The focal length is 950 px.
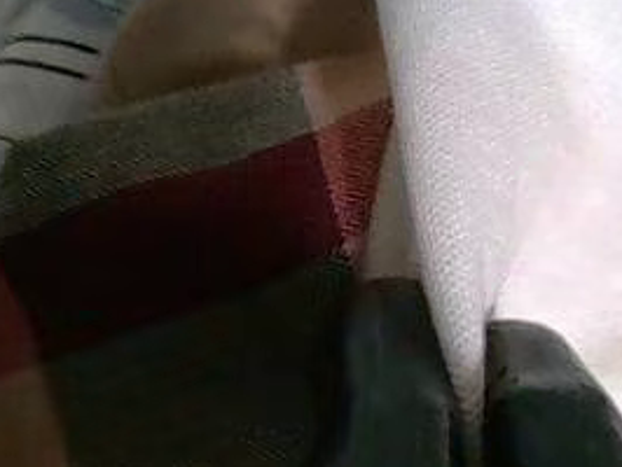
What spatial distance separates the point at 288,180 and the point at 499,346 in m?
0.043

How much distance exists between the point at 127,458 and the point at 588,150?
0.066 m

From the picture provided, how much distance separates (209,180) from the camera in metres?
0.122

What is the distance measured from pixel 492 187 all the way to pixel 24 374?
68 mm

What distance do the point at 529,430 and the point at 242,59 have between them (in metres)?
0.090

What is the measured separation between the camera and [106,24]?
186mm

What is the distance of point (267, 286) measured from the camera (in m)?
0.114

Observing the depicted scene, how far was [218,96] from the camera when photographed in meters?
0.131

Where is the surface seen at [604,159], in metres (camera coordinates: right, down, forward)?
(0.035, -0.009, 0.111)

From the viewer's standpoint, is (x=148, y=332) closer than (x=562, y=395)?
No

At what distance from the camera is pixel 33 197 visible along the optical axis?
133 mm

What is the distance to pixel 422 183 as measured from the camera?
0.300ft

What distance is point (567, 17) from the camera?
10.8cm

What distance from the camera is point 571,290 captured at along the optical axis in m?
0.106

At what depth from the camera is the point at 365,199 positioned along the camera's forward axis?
0.110 meters

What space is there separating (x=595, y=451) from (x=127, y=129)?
8.6cm

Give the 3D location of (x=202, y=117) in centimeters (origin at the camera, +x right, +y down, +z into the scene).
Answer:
(-1.5, -1.6, 12.9)

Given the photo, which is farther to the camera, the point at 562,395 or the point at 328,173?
the point at 328,173

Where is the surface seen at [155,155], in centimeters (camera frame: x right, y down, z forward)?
(-2.1, -1.0, 12.8)

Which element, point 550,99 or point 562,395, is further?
point 550,99

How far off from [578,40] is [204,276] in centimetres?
5.4
